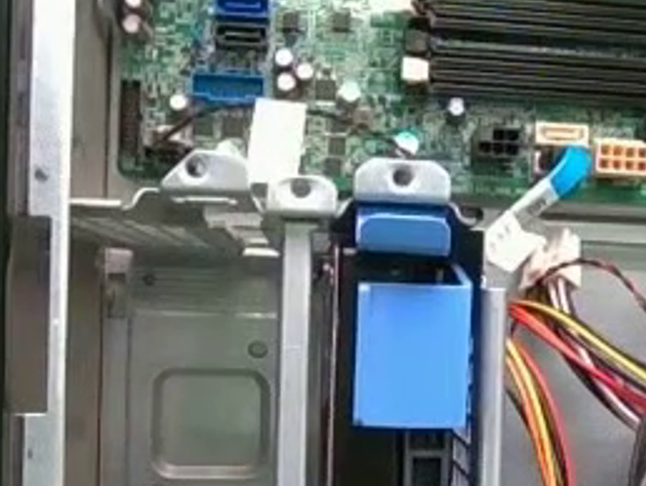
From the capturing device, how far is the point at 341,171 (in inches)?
12.91

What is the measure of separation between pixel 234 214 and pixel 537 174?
137 millimetres

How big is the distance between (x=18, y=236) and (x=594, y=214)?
8.74 inches

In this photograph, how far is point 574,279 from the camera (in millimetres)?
319

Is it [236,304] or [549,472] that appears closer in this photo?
[549,472]

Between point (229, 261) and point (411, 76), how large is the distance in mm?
87

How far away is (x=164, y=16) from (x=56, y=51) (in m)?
0.16

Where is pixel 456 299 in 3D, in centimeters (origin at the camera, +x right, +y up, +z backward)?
(2.5, -1.0, -18.2)

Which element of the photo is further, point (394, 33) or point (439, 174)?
point (394, 33)

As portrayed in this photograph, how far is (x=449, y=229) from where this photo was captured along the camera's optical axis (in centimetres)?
18.7

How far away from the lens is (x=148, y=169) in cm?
33.0

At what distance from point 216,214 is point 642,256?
181 mm

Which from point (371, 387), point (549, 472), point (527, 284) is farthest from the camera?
point (527, 284)

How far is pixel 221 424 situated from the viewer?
337mm

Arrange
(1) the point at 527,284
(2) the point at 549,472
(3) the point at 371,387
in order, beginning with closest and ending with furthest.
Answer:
1. (3) the point at 371,387
2. (2) the point at 549,472
3. (1) the point at 527,284

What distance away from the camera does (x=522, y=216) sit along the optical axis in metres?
0.28

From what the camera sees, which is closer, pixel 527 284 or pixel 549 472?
pixel 549 472

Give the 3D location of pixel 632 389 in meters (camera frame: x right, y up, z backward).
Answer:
(0.085, -0.040, -0.262)

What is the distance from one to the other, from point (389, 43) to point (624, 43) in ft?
0.26

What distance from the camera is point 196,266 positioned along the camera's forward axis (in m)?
0.34

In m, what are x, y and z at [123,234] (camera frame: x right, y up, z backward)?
(-0.053, 0.002, -0.277)

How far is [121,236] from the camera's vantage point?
0.29 metres

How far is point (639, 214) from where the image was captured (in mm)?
337
